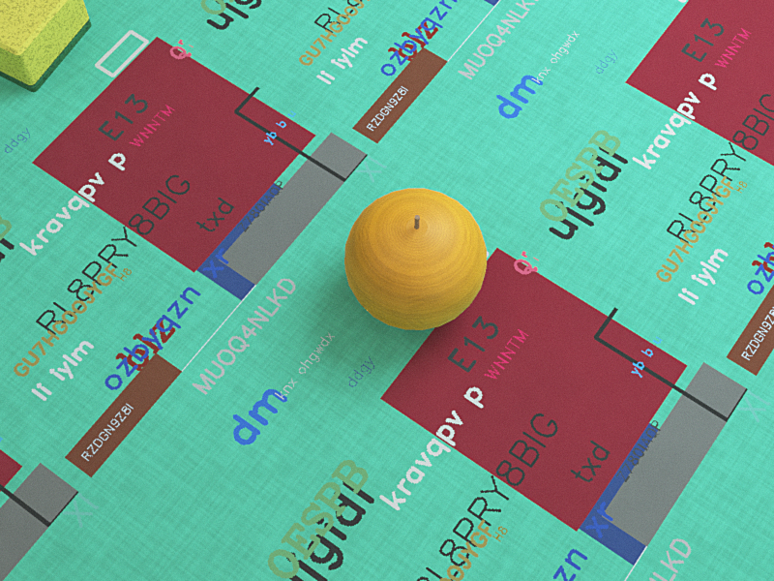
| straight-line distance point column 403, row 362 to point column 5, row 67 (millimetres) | 294 |
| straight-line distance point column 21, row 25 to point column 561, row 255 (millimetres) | 333 |
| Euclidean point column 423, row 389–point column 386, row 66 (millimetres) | 209 |
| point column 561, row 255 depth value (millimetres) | 699 |
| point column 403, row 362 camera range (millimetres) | 670 |
